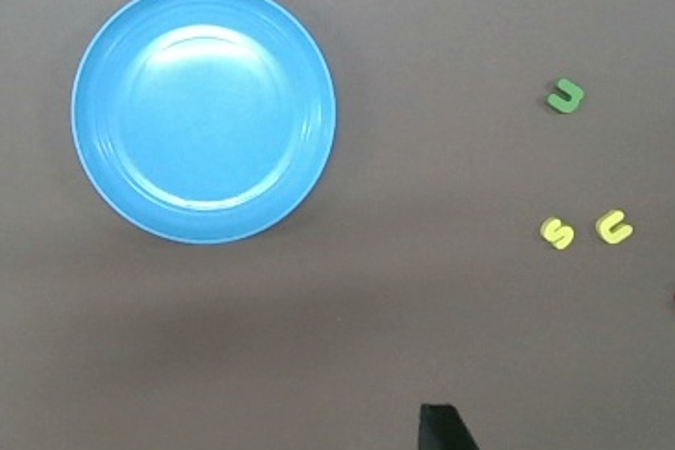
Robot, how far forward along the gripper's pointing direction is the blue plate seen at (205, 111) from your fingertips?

Around 396 mm.

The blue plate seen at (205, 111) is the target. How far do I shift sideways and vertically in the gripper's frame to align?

Left: 28 mm, then up: 58 mm.

